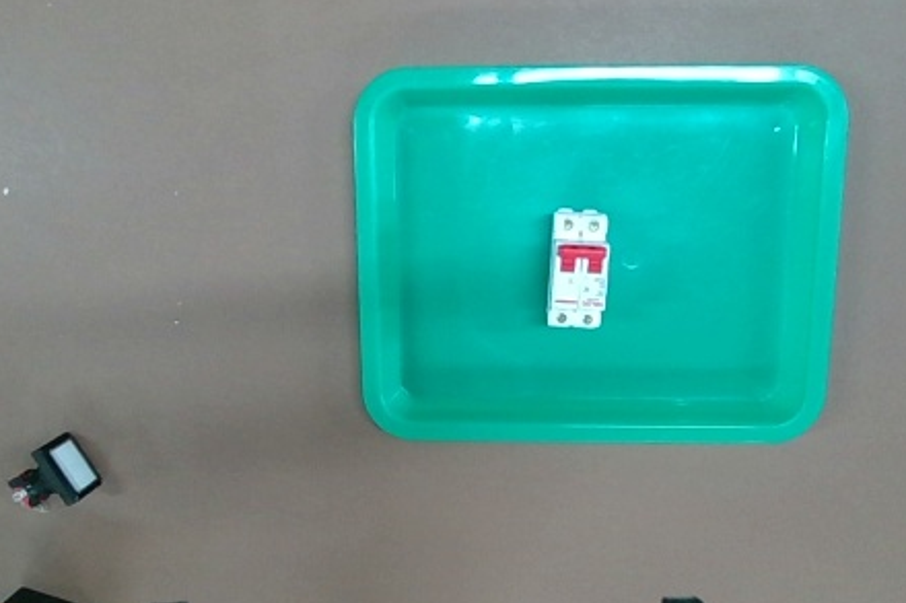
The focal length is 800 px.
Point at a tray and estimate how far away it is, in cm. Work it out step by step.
Location: (713, 165)
Endpoints: (359, 254), (837, 254)
Size in the image = 837 − 359 = 478 px
Real size ≈ 32.8 cm
Depth = focal length × real size / size in the image = 800 × 32.8 / 478 = 54.9 cm
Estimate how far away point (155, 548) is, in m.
0.645
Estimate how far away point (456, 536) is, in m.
0.626
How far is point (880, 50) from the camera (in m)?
0.534
